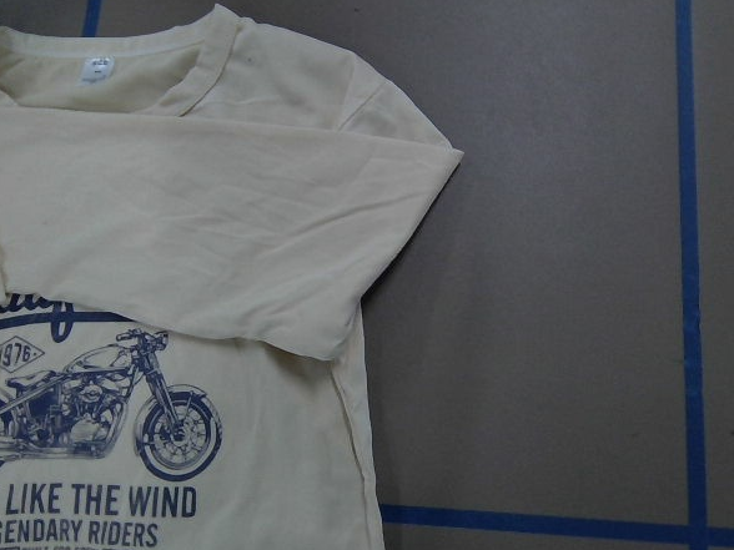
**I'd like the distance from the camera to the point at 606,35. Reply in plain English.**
About 37.6 cm from the camera.

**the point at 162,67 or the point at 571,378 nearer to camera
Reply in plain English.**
The point at 571,378 is nearer the lens.

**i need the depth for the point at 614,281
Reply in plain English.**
That's 34.5 cm.

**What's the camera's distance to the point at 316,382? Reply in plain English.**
It's roughly 34.3 cm from the lens.

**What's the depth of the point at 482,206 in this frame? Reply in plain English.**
Looks like 36.1 cm.

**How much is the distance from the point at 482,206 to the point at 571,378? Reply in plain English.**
It comes to 11.7 cm.

